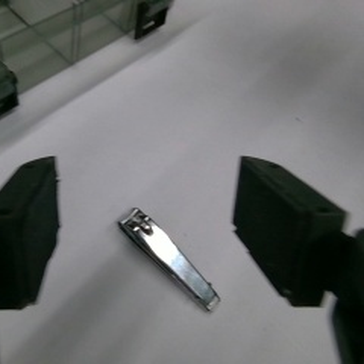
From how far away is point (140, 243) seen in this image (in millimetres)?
149

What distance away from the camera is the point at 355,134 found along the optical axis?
241mm

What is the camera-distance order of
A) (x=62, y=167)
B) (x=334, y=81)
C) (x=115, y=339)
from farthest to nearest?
(x=334, y=81), (x=62, y=167), (x=115, y=339)

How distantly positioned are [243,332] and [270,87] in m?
0.159

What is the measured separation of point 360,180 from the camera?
221 mm

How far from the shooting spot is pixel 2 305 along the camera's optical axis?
0.227ft

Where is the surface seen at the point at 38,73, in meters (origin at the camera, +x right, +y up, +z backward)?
(-0.077, 0.059, -0.168)

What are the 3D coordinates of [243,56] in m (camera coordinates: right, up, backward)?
(0.042, 0.089, -0.243)

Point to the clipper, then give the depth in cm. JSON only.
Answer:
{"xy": [170, 258], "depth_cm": 15.1}

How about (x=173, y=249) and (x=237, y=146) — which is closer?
(x=173, y=249)

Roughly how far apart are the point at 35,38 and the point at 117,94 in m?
0.057

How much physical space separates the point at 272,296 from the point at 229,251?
2.8 centimetres

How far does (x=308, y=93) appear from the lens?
0.246 m

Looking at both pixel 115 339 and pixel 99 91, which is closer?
pixel 115 339

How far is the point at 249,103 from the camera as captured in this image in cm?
22.3

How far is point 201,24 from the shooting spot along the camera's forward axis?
0.245 m

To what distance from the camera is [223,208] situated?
0.180 meters

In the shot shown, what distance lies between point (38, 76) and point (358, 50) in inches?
9.95
